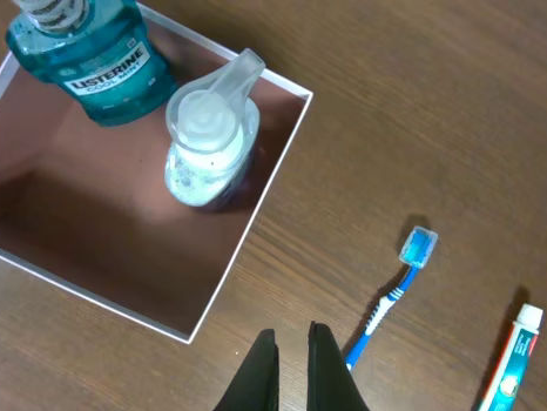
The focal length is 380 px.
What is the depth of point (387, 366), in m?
0.353
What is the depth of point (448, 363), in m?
0.359
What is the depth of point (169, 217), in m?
0.342
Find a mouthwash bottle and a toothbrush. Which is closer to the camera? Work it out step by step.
Mouthwash bottle: at (78, 42), depth ≈ 21.5 cm
Toothbrush: at (421, 238), depth ≈ 35.0 cm
Compare the depths: 21.5 < 35.0
Closer to the camera: mouthwash bottle
